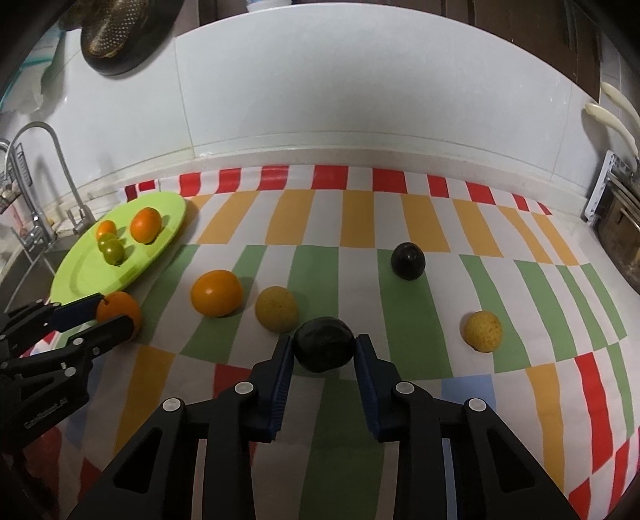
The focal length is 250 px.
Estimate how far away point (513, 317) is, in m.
0.15
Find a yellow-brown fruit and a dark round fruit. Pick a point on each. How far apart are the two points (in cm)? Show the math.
Yellow-brown fruit: pixel (277, 309), depth ≈ 14.4 cm
Dark round fruit: pixel (323, 343), depth ≈ 10.9 cm
Gap across the image ≈ 3.0 cm
Depth gap = 14.4 − 10.9 = 3.5 cm
Distance = √(gap across the image² + depth gap²) = √(3.0² + 3.5²) = 4.6 cm
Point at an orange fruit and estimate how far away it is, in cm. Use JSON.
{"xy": [217, 293], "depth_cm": 14.9}
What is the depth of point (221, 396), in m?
0.07
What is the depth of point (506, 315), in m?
0.15
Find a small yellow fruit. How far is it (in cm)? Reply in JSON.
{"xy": [482, 332], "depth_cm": 12.6}
